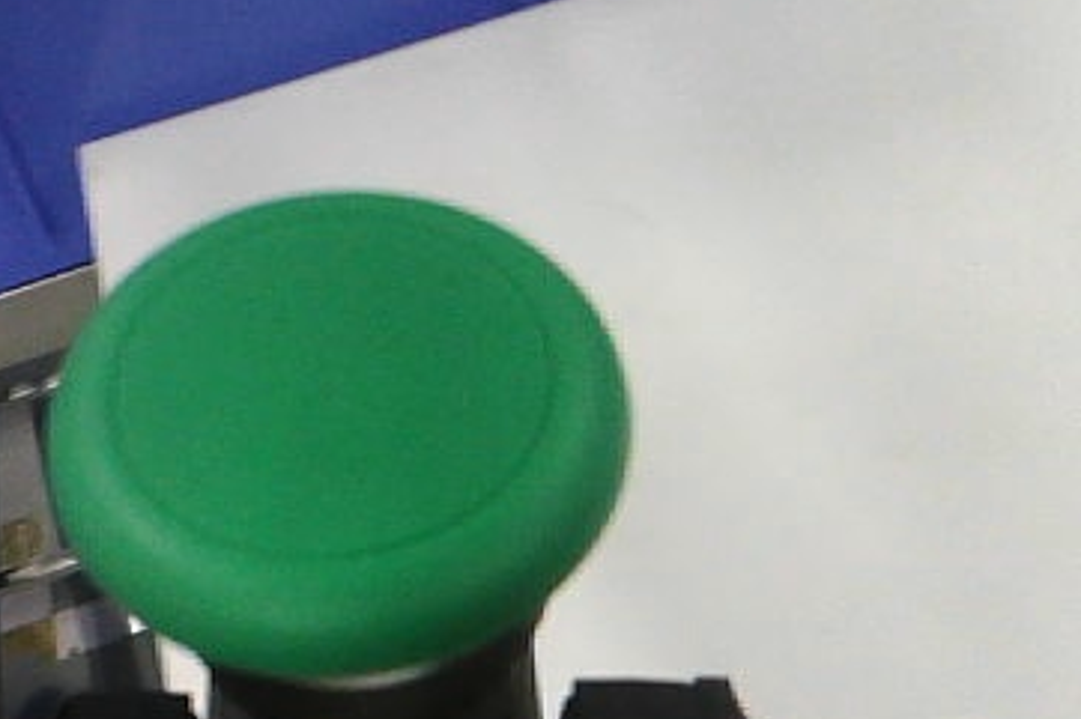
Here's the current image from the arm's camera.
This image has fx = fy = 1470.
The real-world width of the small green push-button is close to 3.7 centimeters.
